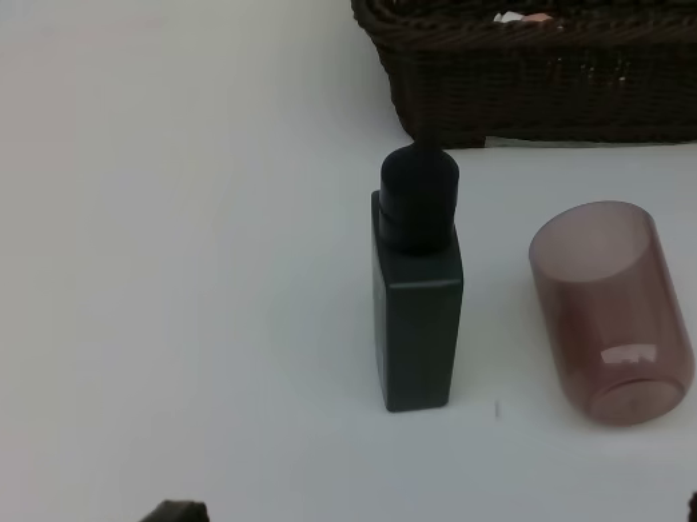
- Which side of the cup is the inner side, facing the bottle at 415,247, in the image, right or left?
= left
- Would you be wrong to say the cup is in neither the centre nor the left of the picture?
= no
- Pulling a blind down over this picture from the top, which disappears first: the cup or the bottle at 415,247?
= the bottle
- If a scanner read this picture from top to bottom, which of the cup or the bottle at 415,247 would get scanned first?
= the bottle
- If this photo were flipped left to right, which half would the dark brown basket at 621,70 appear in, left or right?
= left
